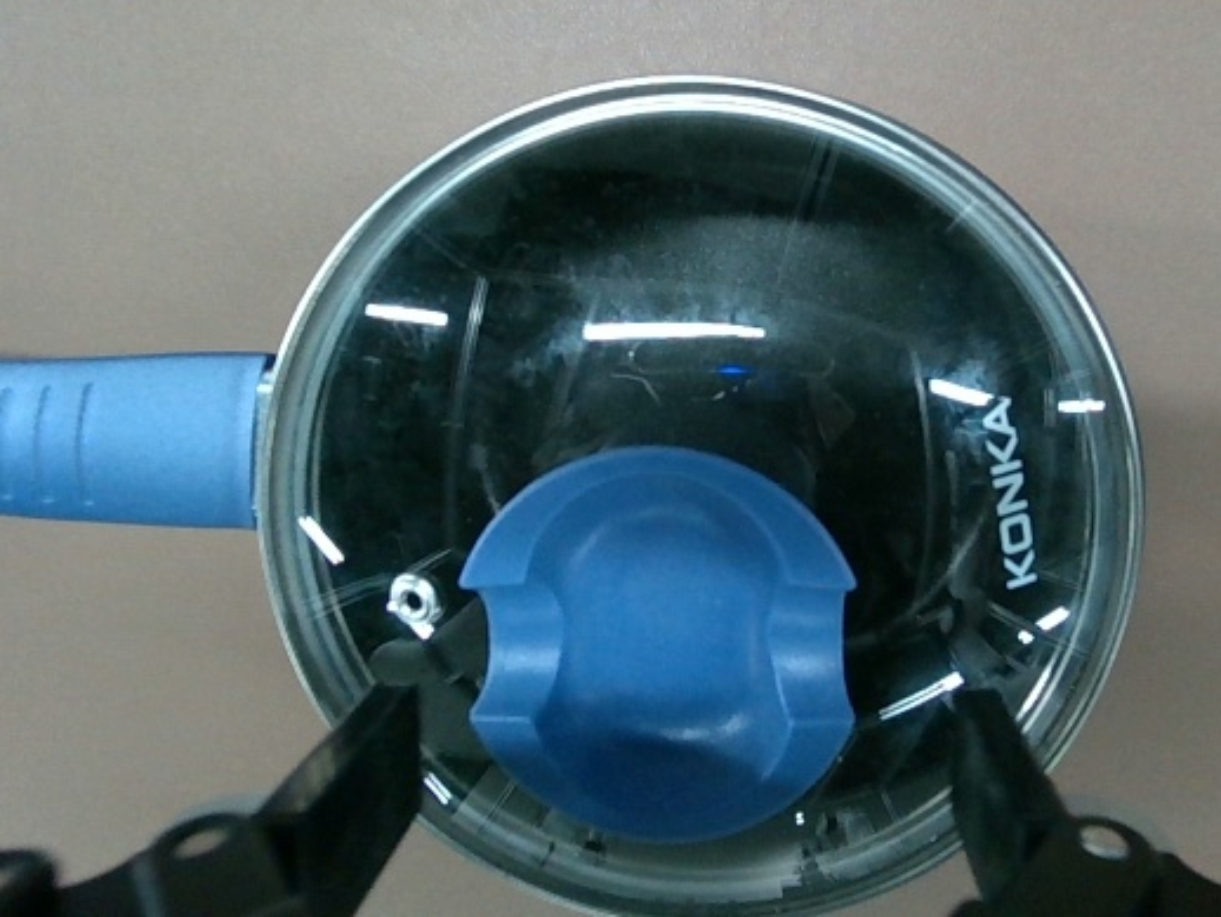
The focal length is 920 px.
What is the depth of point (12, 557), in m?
0.281
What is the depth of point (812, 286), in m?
0.170
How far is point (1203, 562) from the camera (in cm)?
26.4
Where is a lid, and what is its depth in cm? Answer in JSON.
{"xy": [764, 305], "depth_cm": 17.0}
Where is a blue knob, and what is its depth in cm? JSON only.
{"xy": [658, 623], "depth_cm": 13.5}
